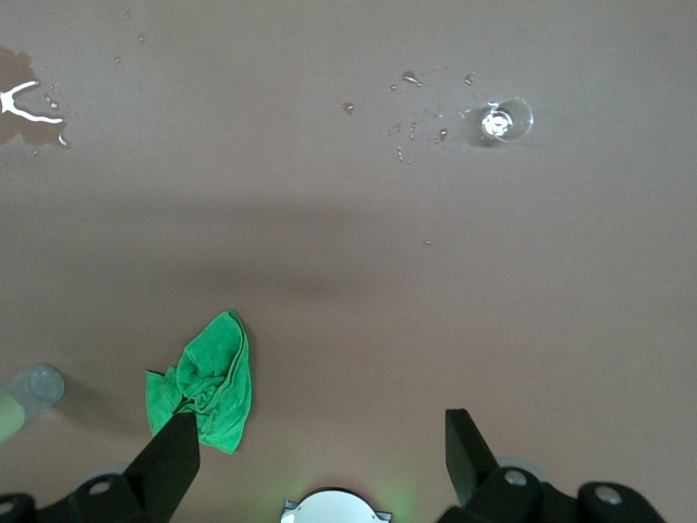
* **the tall yellow-green bottle at pixel (27, 393) depth:** 64.4cm
* **the crumpled green cloth at pixel (205, 381) to the point at (457, 160) dist:** 49.3cm
* **distance between the point at (248, 421) and the tall yellow-green bottle at pixel (27, 393):** 33.9cm
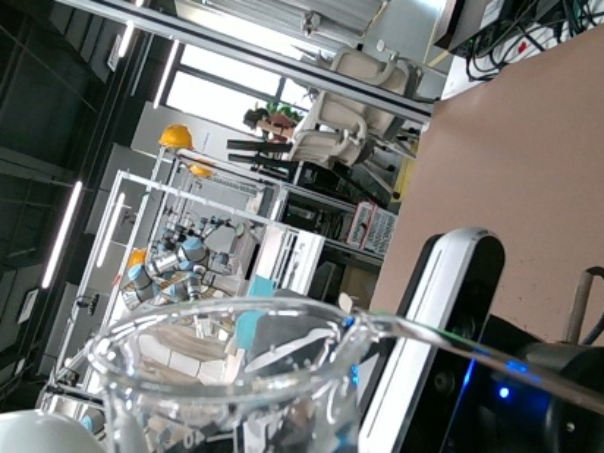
* **the thin stream at pixel (513, 359) depth:** 25.2cm
* **the thin stream at pixel (513, 359) to the point at (395, 411) dist:** 5.7cm
* **distance between the point at (565, 315) and the point at (408, 244):** 59.4cm
